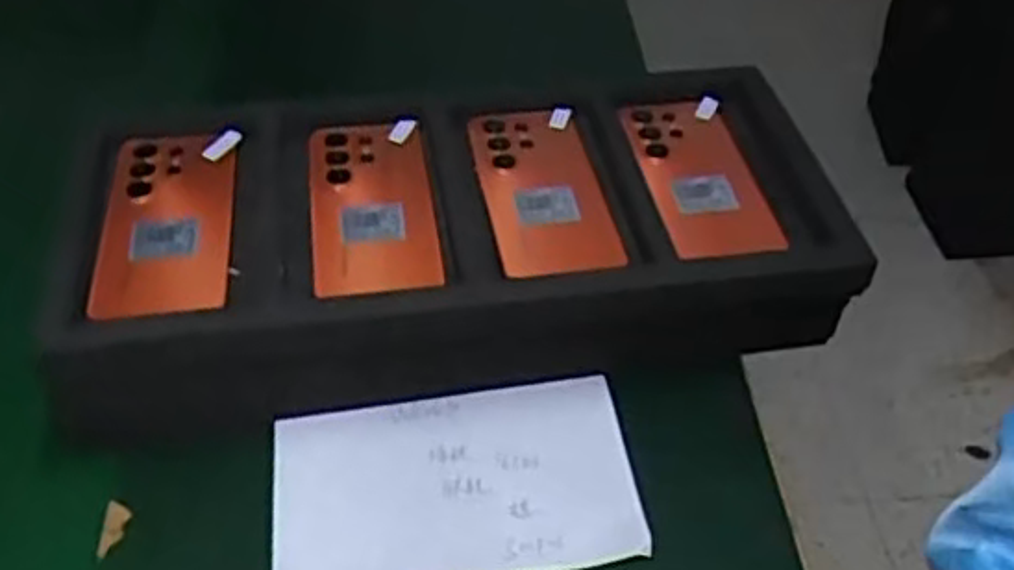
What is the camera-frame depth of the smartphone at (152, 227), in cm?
66.1
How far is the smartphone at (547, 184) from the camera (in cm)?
69.8
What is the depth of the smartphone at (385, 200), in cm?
67.8
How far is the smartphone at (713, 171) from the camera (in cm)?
71.3
